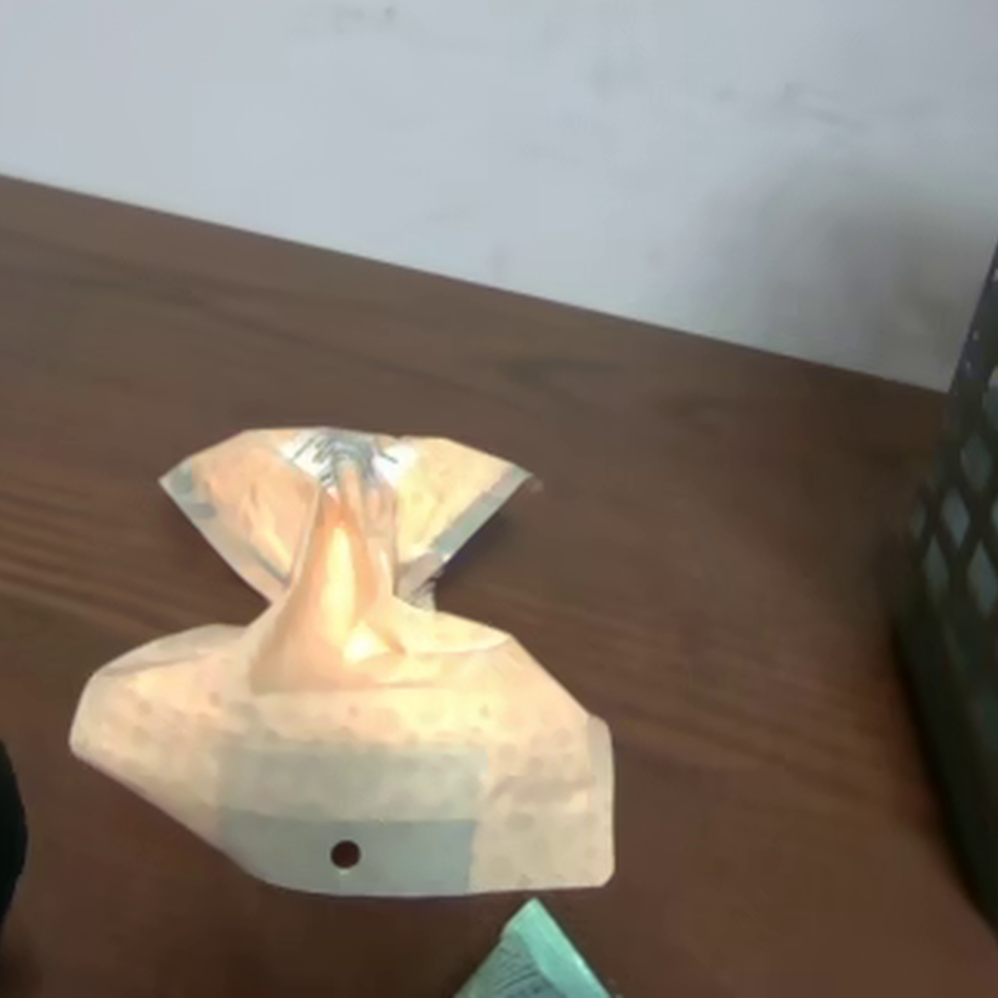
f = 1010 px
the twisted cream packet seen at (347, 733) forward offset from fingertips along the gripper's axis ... 12.8 centimetres
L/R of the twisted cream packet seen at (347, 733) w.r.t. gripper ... Left
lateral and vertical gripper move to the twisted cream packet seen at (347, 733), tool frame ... Left by 3.7 centimetres / down by 10.9 centimetres
